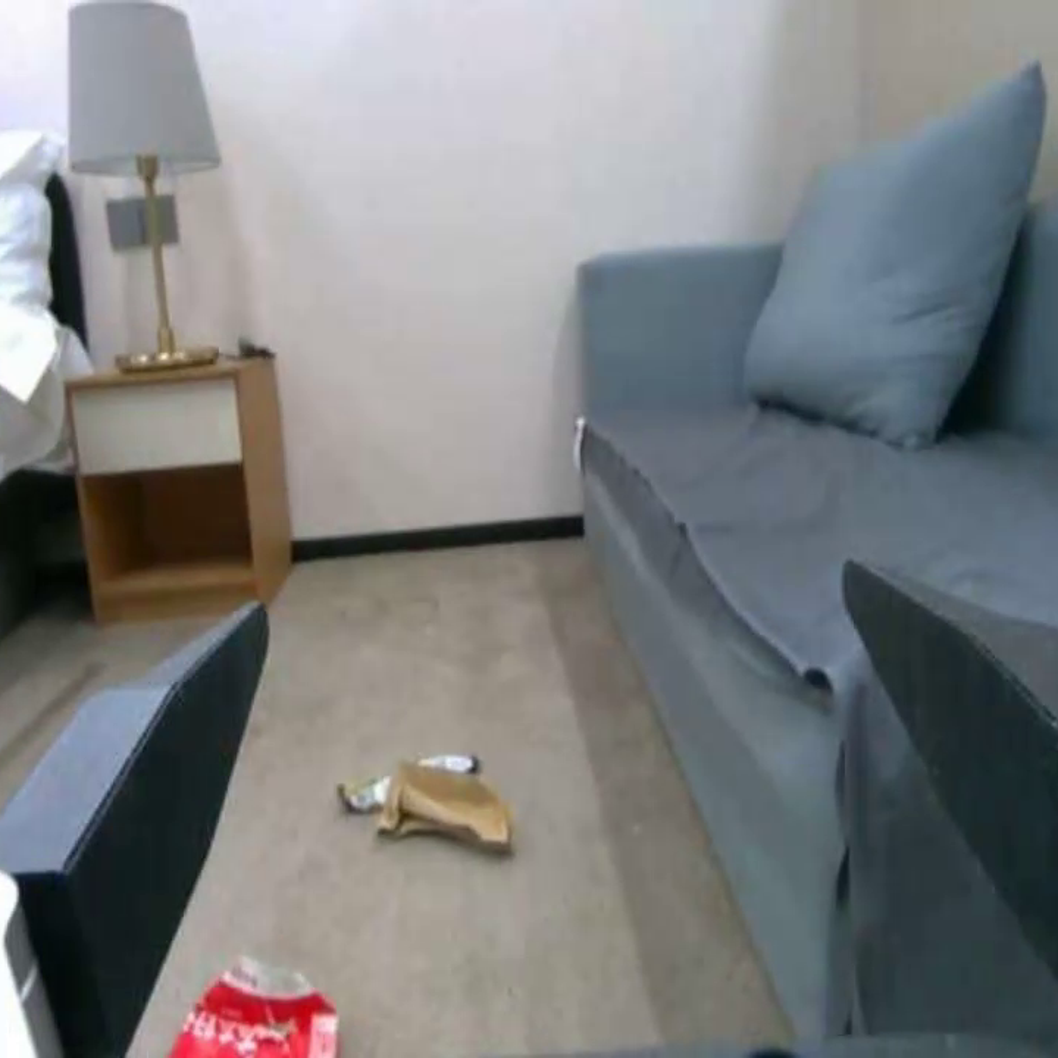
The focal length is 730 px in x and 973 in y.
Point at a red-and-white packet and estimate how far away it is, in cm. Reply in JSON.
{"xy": [256, 1014], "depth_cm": 67.5}
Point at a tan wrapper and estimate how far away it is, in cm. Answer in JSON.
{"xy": [445, 807], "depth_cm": 93.1}
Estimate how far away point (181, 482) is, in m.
1.930
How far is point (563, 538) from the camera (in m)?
2.055
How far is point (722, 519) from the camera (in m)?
0.874
